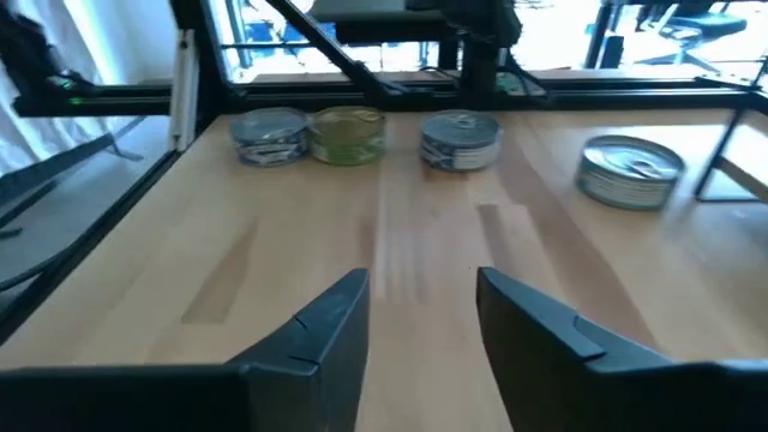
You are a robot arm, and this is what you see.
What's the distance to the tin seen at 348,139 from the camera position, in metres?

Approx. 0.399 m

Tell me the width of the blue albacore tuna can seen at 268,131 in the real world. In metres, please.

Approx. 0.074 m

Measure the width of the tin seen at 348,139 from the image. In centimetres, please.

Approx. 7.6 cm

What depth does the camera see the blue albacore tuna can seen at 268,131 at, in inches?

Approx. 16.1 in

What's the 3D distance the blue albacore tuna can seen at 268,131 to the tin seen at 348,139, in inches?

Approx. 3.4 in

